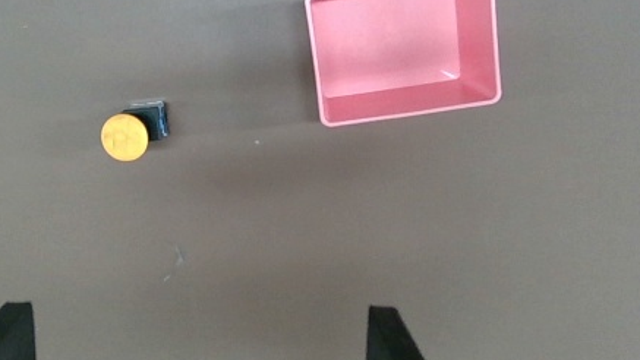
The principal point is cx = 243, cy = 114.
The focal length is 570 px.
> Estimate the camera-relative 3D coordinates of the yellow button. Units: cm. Axes: x forward, y left, z up.
(45.5, 9.5, -1.6)
